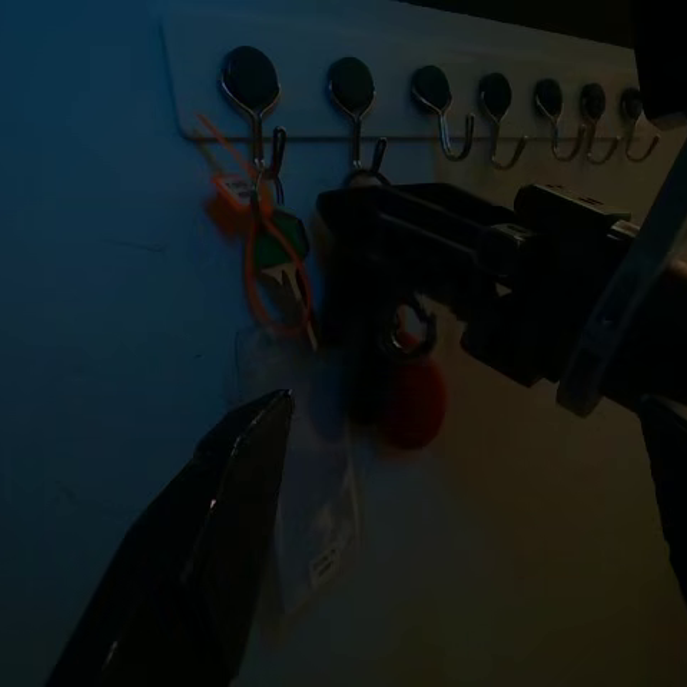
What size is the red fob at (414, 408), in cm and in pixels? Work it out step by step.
True size ≈ 3.5 cm
Edge pixels: (401, 448), (431, 359)
Size in the image = √((431 - 401)² + (448 - 359)²) = 94 px
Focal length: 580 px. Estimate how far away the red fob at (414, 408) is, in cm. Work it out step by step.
Depth = focal length × true size / size in the image = 580 × 3.5 / 94 = 21.6 cm
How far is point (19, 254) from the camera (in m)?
0.136
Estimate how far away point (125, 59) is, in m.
0.144
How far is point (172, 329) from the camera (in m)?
0.161
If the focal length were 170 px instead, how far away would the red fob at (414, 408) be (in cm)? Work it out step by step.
Depth = focal length × true size / size in the image = 170 × 3.5 / 94 = 6.3 cm
